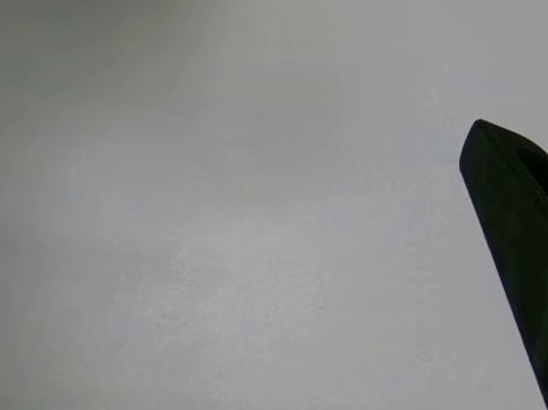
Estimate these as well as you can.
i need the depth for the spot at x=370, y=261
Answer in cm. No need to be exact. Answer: Approximately 27 cm
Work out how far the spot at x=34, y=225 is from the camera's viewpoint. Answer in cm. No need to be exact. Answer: Approximately 23 cm
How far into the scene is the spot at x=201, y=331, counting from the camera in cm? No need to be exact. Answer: Approximately 26 cm
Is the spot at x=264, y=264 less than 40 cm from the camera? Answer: Yes
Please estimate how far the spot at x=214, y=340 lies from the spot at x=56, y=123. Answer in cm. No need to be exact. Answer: Approximately 9 cm
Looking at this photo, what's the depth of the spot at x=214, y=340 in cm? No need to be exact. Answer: Approximately 26 cm
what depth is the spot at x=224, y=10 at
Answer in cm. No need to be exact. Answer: Approximately 23 cm
